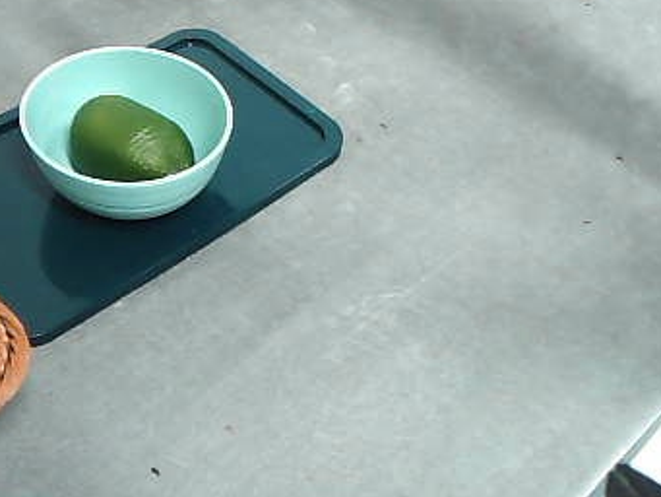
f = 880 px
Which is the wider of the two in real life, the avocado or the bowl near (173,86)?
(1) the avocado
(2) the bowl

(2) the bowl

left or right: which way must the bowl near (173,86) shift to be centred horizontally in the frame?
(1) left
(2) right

(2) right

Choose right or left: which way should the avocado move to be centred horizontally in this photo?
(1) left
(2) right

(2) right

